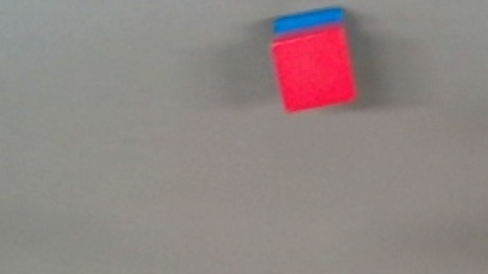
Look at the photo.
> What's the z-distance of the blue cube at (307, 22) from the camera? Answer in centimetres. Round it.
45 centimetres
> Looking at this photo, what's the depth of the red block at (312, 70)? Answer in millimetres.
428 millimetres
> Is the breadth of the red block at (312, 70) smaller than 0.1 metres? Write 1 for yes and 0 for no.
1
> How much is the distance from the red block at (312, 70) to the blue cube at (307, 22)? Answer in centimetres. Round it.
5 centimetres
